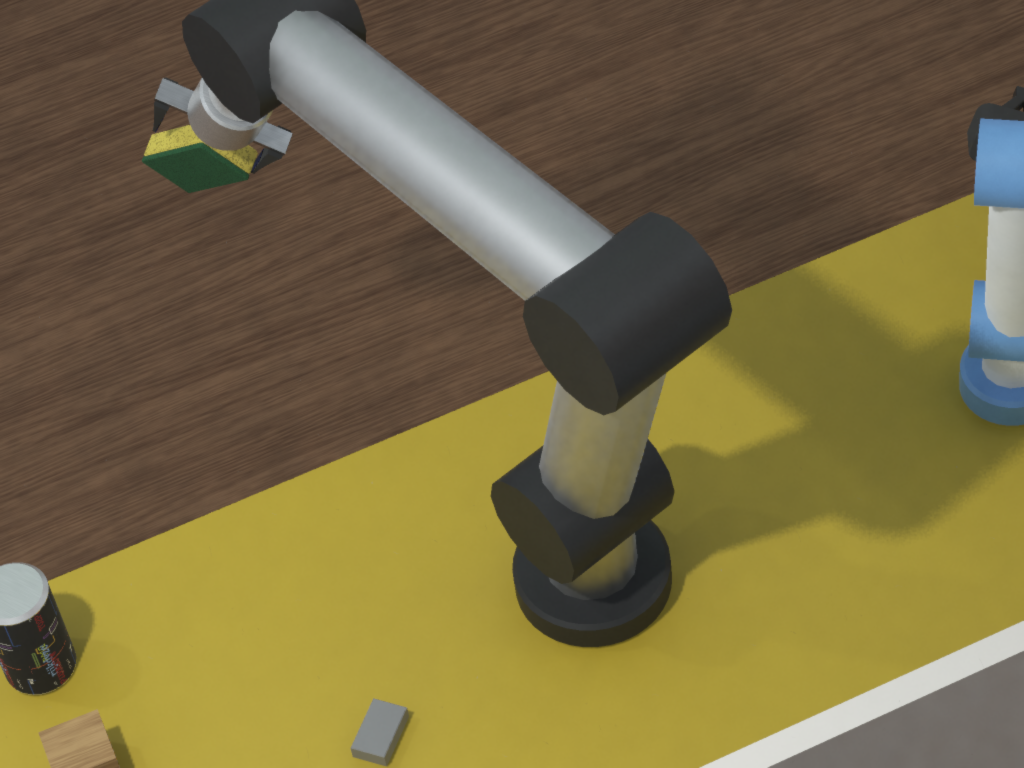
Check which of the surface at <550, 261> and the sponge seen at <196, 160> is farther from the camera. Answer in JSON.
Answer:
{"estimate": "sponge seen at <196, 160>"}
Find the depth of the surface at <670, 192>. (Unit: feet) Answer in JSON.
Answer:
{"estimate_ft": 12.5}
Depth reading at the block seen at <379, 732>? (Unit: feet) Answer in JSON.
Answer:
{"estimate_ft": 8.1}
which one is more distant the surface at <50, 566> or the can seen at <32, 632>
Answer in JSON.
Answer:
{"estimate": "surface at <50, 566>"}
